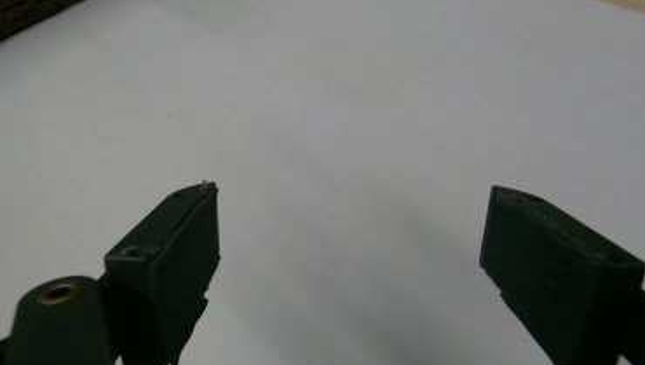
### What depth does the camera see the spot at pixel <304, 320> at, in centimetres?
Roughly 18.0 cm from the viewpoint.

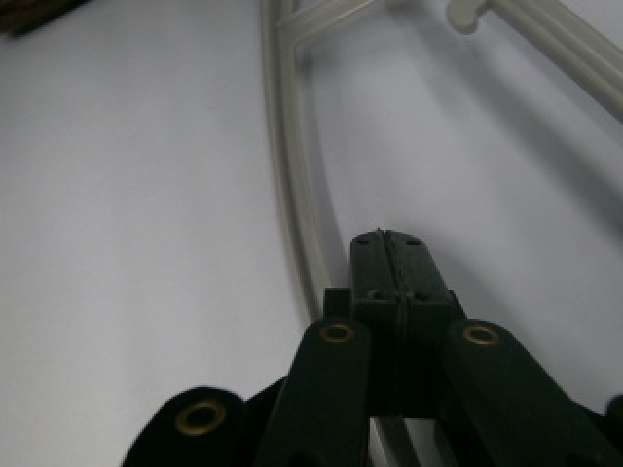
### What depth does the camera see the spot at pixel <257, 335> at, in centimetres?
Roughly 12.2 cm from the viewpoint.

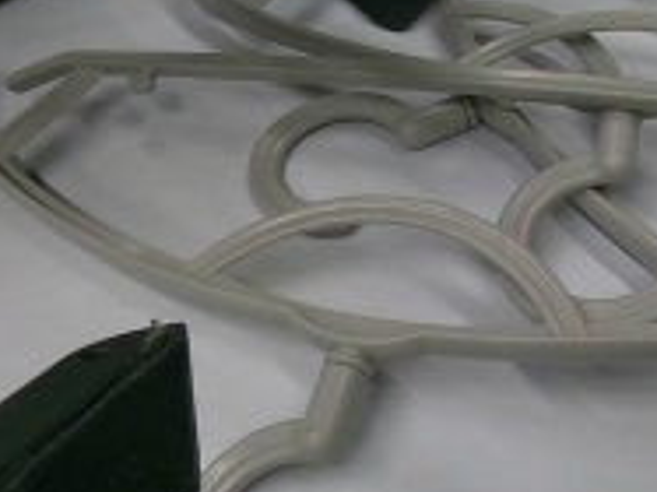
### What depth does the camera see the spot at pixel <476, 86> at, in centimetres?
Roughly 25.9 cm from the viewpoint.

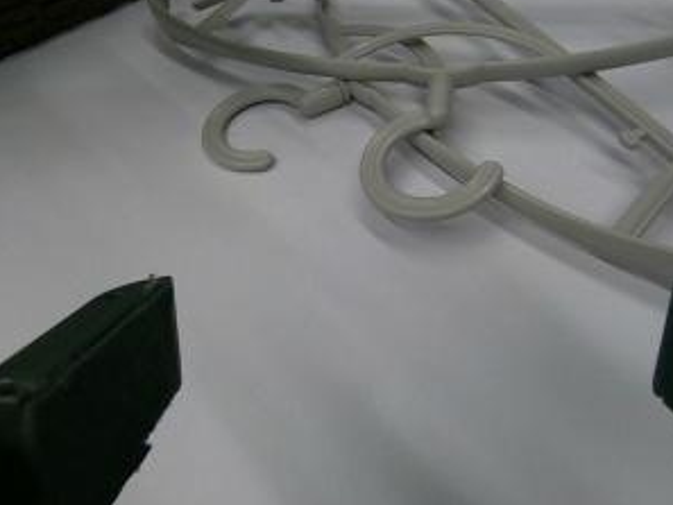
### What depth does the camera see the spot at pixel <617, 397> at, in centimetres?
Roughly 16.6 cm from the viewpoint.

